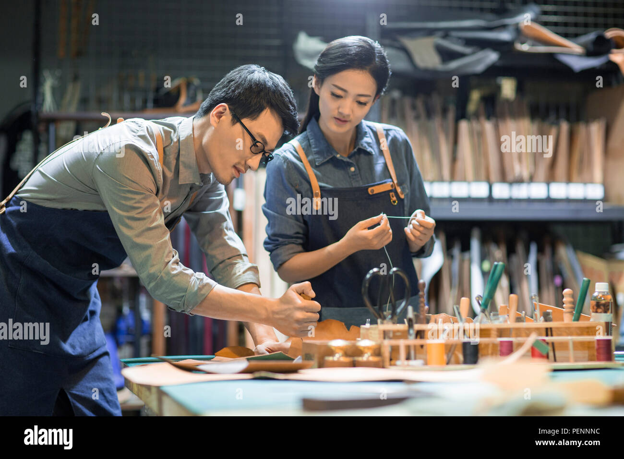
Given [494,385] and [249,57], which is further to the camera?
[249,57]

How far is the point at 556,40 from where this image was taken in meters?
3.47

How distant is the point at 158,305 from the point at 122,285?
0.49 metres

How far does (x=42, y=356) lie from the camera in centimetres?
165

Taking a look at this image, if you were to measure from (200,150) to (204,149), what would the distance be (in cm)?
2

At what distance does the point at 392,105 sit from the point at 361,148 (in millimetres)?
1614

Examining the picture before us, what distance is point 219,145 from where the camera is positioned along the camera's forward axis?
1630 mm

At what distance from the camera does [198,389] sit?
113 centimetres

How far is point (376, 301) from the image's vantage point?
204cm

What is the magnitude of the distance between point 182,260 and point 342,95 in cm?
186

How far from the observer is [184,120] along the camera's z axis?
174cm

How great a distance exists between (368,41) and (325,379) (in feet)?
4.18

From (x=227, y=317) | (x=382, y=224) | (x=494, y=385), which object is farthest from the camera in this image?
(x=382, y=224)

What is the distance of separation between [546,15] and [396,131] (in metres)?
2.78

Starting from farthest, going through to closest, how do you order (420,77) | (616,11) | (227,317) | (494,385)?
(616,11) > (420,77) > (227,317) > (494,385)

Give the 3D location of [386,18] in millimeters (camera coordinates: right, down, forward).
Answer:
(423, -1206, 3432)

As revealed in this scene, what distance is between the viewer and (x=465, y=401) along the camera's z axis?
95 centimetres

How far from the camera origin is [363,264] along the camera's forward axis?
6.74 feet

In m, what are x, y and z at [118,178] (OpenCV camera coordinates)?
(-0.47, -0.12, 1.46)

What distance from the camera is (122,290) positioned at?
3975mm

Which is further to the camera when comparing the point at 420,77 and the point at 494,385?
the point at 420,77

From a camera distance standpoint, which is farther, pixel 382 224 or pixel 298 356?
pixel 382 224

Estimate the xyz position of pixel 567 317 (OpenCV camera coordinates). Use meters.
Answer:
(0.64, 0.22, 1.52)
